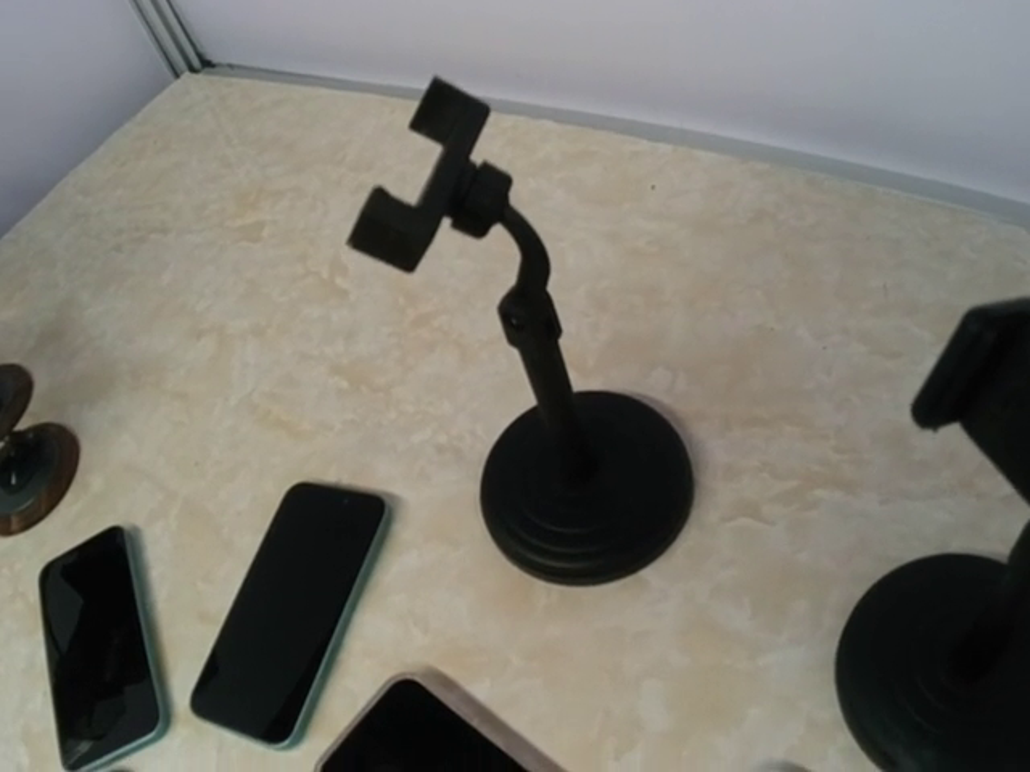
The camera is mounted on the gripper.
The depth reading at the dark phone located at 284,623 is 418 mm.
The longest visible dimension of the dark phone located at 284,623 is 144 mm.
